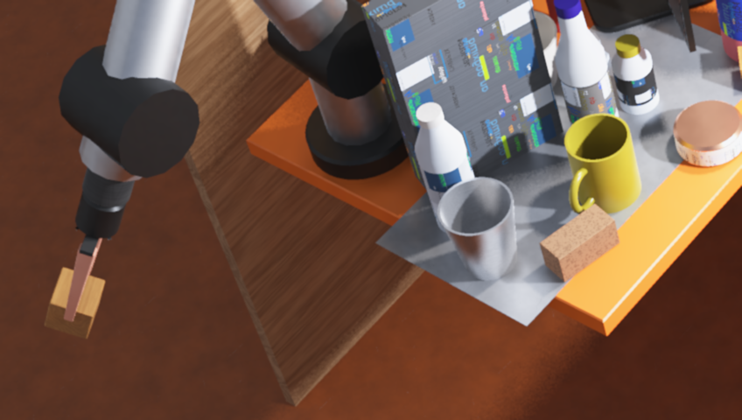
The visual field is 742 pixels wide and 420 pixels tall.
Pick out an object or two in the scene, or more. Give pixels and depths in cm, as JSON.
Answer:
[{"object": "box", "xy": [579, 242], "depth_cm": 284.3}, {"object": "cup", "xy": [481, 226], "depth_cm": 291.6}]

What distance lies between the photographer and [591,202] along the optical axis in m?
2.904

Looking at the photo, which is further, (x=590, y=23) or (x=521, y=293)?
(x=590, y=23)

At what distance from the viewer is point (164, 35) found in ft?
8.738

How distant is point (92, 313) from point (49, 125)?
1.421m

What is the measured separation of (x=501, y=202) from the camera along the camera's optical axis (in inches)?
113.28

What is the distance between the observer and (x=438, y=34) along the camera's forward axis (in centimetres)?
282.2

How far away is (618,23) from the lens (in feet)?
10.228

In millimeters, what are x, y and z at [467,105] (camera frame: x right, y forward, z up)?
(116, 2916, 126)

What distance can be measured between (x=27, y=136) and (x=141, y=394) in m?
0.659

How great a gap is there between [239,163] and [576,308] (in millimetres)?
701

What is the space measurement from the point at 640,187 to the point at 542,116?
6.12 inches

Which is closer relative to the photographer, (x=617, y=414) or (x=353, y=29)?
(x=353, y=29)

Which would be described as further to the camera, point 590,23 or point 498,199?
point 590,23

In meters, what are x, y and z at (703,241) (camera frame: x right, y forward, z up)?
(0.511, 3.727, -0.049)

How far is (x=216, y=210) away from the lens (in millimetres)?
3368

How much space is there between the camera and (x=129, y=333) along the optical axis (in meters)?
3.871

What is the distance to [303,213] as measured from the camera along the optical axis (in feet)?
11.552
